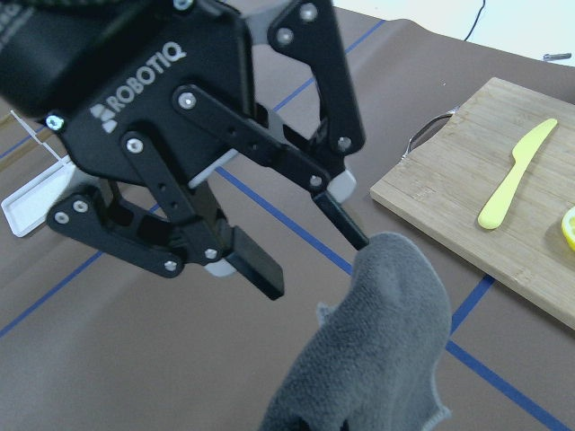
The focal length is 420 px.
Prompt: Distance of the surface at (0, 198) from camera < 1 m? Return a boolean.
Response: true

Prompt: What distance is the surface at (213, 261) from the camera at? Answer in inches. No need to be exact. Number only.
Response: 7

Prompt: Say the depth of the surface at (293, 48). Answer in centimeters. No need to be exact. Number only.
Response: 15

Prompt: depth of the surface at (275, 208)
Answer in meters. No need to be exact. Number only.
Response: 0.54

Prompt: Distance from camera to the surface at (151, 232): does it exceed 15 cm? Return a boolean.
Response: true

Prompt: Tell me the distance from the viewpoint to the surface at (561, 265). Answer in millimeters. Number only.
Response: 383

